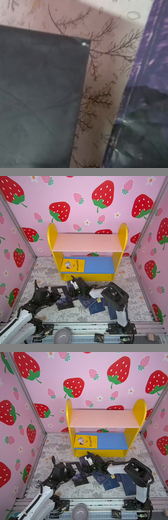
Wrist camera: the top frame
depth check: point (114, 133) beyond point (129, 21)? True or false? false
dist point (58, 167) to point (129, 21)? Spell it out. four inches
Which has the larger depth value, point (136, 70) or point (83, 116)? point (83, 116)
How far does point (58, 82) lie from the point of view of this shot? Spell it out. four inches
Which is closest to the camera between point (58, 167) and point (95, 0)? point (58, 167)
